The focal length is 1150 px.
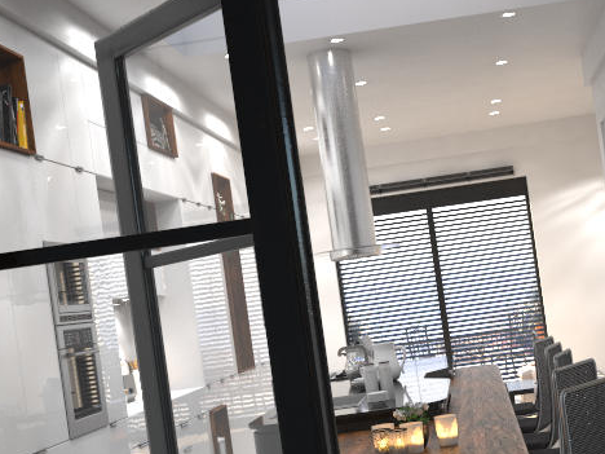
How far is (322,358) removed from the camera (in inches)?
79.6

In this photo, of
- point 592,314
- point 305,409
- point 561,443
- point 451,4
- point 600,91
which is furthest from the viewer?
point 592,314

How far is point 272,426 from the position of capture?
2.04 meters

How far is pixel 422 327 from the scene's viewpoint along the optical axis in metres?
14.8

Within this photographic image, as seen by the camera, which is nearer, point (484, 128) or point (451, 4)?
point (451, 4)

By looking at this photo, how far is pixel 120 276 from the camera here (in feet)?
6.86

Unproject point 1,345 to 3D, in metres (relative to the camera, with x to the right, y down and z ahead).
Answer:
(-0.54, 0.22, 2.12)

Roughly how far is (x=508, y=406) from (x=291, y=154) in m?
4.09

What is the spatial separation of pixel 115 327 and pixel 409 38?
22.6ft

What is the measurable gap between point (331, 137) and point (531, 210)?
20.5ft

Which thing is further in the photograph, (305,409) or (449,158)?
(449,158)

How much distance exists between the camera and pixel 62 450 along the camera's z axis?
2093 mm

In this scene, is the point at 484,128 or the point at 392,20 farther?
the point at 484,128

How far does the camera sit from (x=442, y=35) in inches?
344

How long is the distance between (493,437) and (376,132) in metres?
8.94

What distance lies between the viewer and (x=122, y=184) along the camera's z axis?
2.10 meters

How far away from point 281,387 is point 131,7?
731mm

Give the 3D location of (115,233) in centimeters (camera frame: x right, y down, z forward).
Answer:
(-33, 1, 210)

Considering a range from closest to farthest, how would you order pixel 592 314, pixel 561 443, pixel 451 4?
pixel 561 443
pixel 451 4
pixel 592 314

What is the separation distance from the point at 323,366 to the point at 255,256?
23 centimetres

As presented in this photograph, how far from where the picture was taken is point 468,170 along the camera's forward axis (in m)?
14.5

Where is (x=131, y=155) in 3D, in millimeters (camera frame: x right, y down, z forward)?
(-304, -126, 2099)

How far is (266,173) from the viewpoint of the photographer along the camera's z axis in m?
2.05
